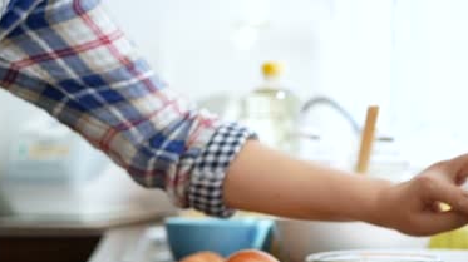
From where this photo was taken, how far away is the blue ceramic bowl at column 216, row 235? 2.01 metres.
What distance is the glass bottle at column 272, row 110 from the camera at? 2.96 metres.
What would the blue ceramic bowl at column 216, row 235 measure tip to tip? 0.14 metres.
